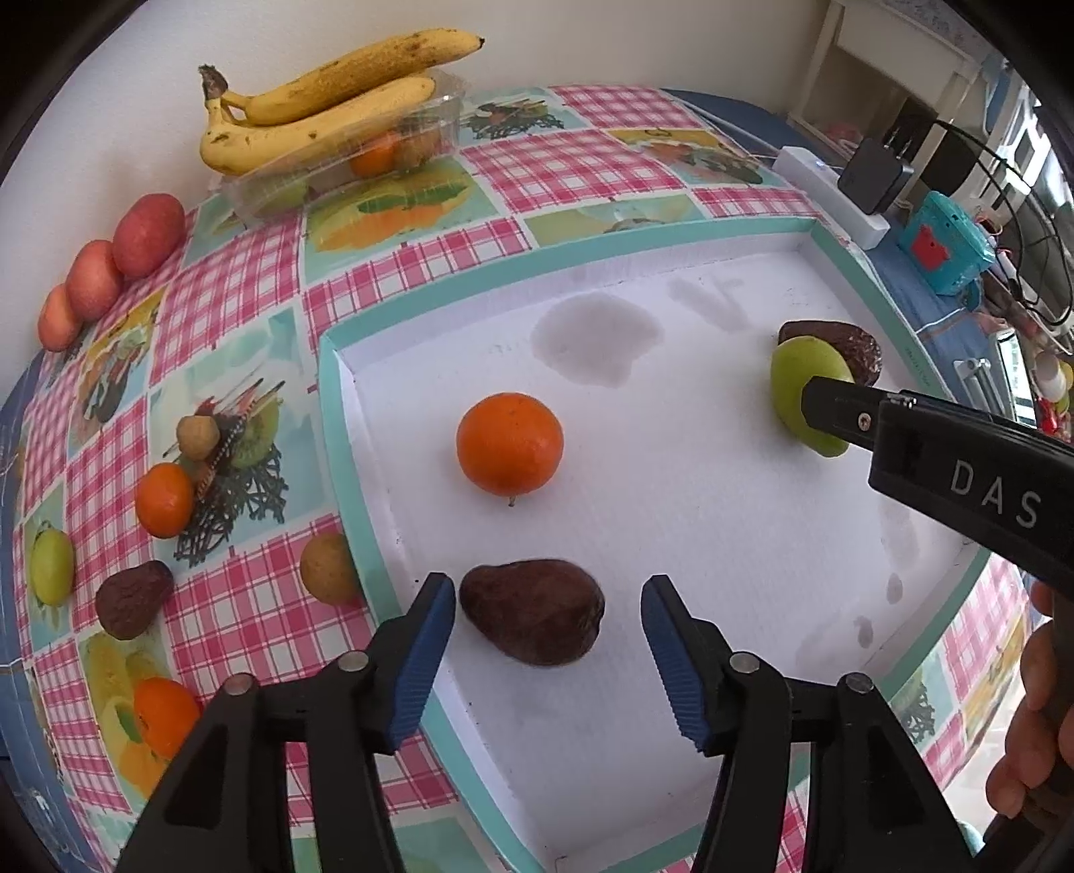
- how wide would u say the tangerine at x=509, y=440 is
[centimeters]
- 3.4cm
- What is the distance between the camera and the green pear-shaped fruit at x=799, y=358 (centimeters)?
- 14.1cm
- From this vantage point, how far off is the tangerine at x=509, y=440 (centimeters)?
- 12.7cm
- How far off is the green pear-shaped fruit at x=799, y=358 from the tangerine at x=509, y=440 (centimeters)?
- 12.2cm
